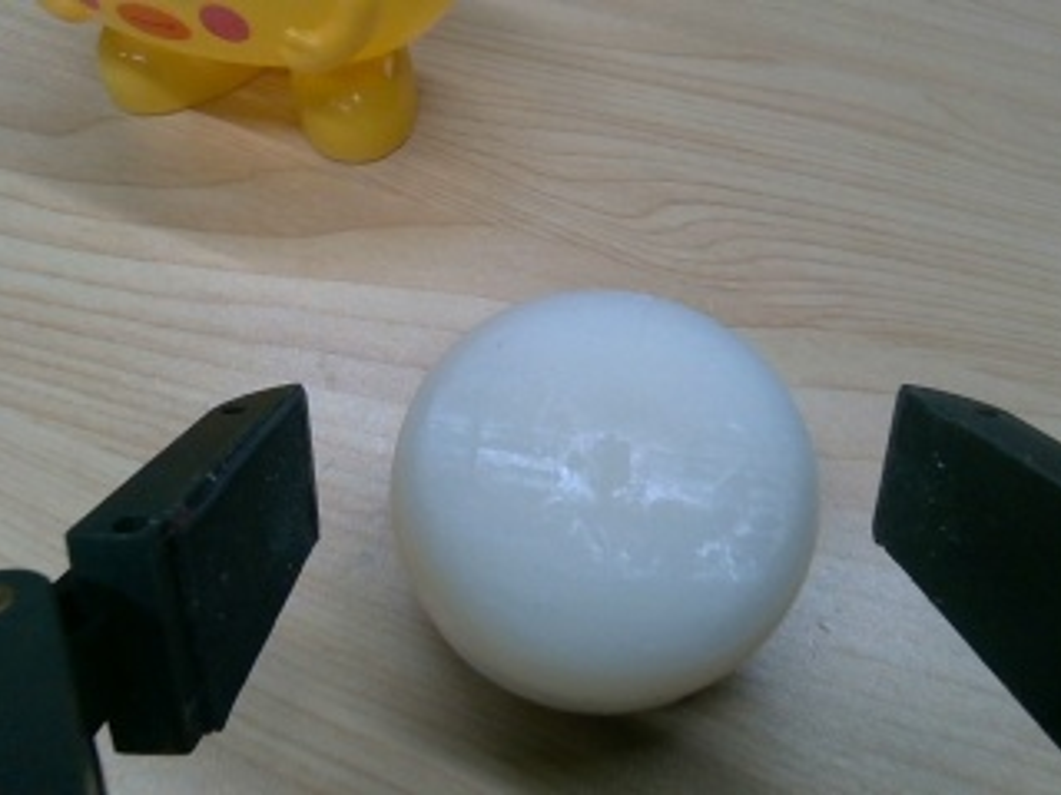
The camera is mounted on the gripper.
the white ball @ [601, 475] grasp width (cm): 6.1
distance camera to the white ball @ [601, 475] (cm): 10.2
